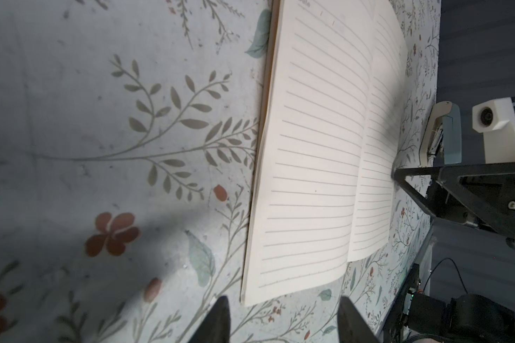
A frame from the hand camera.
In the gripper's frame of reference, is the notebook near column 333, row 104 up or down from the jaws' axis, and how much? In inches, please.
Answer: up 2.0
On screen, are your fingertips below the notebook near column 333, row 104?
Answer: yes
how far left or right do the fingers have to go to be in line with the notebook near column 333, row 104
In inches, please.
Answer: right 1.5
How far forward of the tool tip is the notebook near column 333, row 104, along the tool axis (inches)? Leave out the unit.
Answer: 4.8
